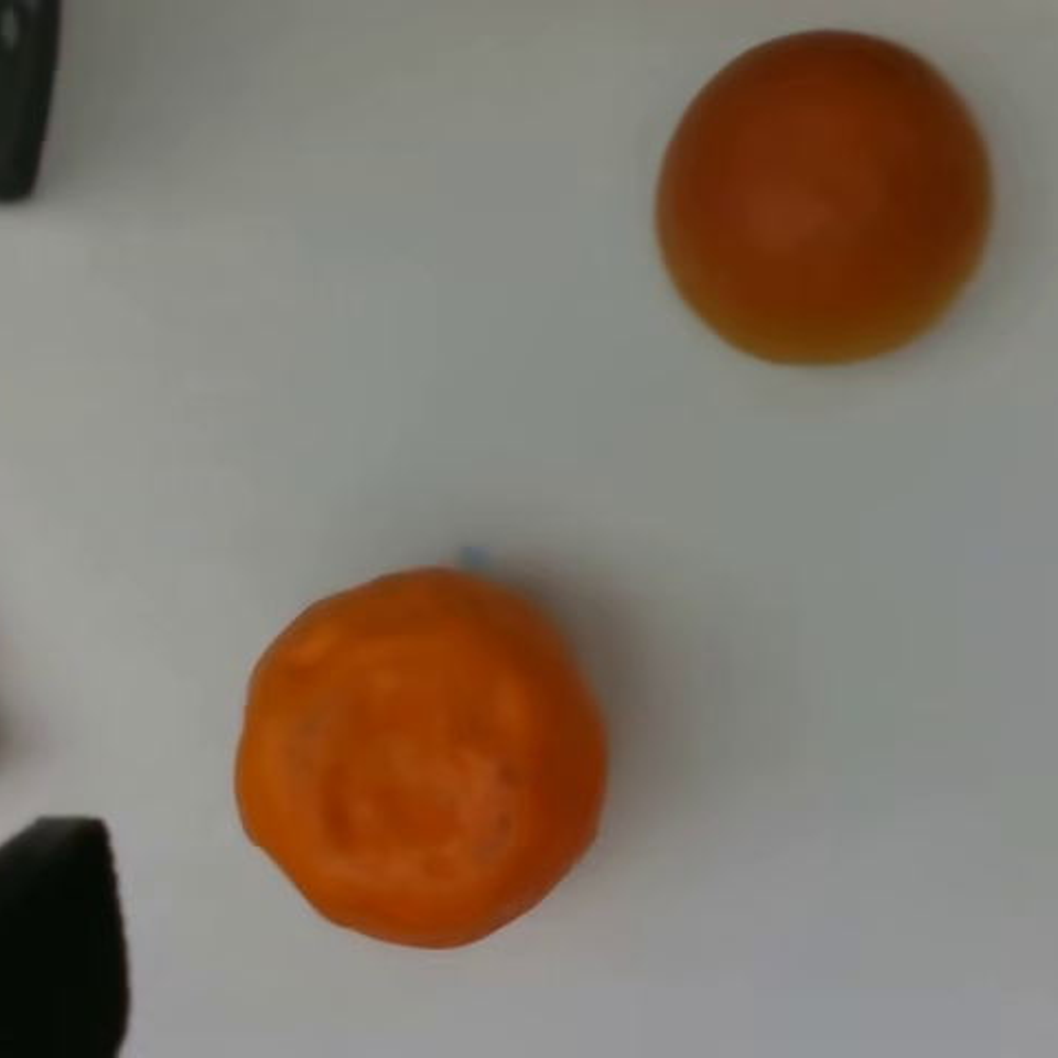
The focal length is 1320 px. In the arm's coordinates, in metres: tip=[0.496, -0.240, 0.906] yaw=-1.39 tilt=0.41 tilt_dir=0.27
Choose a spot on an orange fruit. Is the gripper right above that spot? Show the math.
Orange fruit: pixel (422, 759)
Going straight down, the gripper lands at: (628, 685)
Gap right in the picture ≈ -0.039 m
Gap up in the picture ≈ -0.008 m
Picture right, in the arm's axes = (cos(yaw), sin(yaw)) = (cos(-1.39), sin(-1.39)) = (0.180, -0.984)
Picture up, in the arm's axes = (-sin(yaw), cos(yaw)) = (0.984, 0.180)
Move = gap right × picture right + gap up × picture up = -0.039 × (0.180, -0.984) + (-0.008) × (0.984, 0.180) = (-0.015, 0.037) m
New position = tip + move = (0.496, -0.240) + (-0.015, 0.037) = (0.481, -0.203) m
Length of the move = √((-0.015)² + 0.037²) = 0.040 m
Lined up (within 0.02 m)? 0.040 ≥ 0.02, so no
